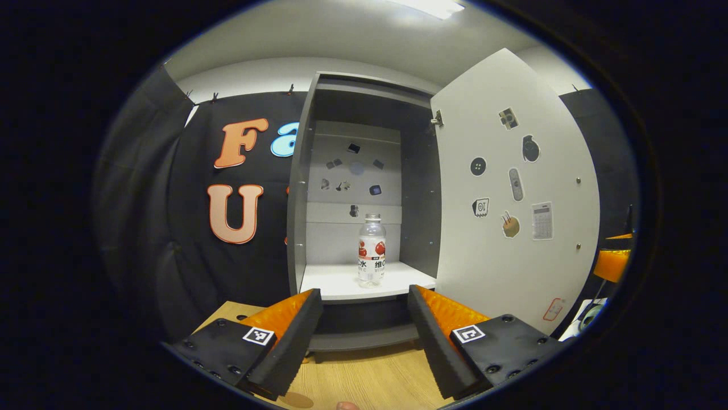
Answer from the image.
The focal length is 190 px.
Question: I wonder if pixel (x=342, y=98) is further away from the camera than the white door at (x=511, y=199).
Answer: Yes

Question: please estimate depth for pixel (x=443, y=201)
Report lengths in m.
Answer: Approximately 0.418 m

Question: Which is closest to the camera between pixel (x=282, y=218) and pixel (x=307, y=274)?
Answer: Pixel (x=307, y=274)

